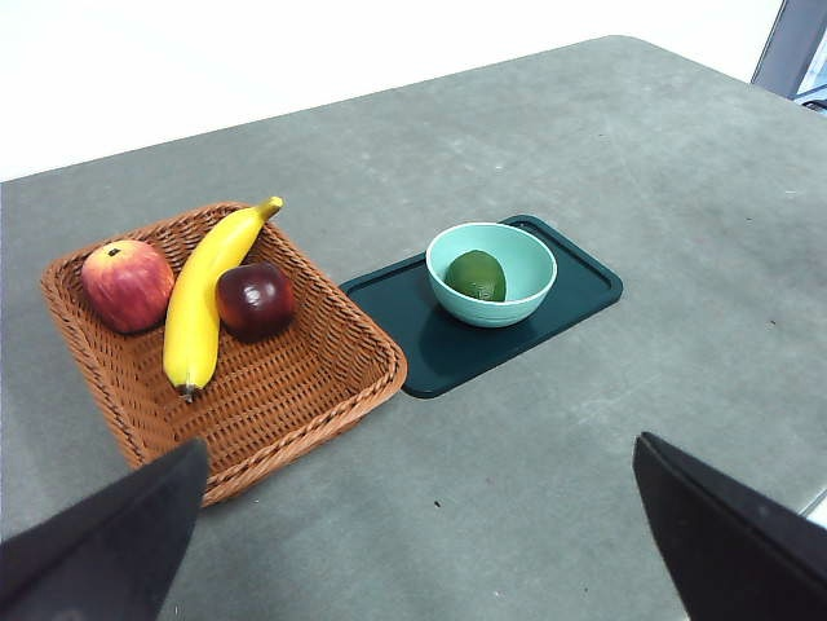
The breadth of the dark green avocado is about 5.4 cm.
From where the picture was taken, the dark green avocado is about 54.3 cm away.
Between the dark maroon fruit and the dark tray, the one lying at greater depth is the dark tray.
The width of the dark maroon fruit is 6.2 cm.
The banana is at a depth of 49.8 cm.
